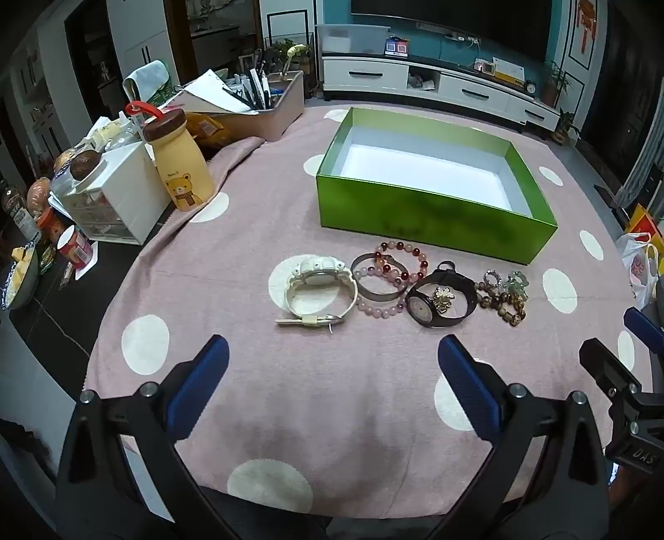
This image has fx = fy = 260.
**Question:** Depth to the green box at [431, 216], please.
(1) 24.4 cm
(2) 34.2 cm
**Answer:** 1

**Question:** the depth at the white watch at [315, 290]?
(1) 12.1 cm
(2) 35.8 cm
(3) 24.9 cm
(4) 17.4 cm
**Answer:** 3

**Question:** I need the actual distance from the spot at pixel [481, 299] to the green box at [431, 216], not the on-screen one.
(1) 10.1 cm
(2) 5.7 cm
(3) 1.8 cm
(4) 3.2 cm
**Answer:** 1

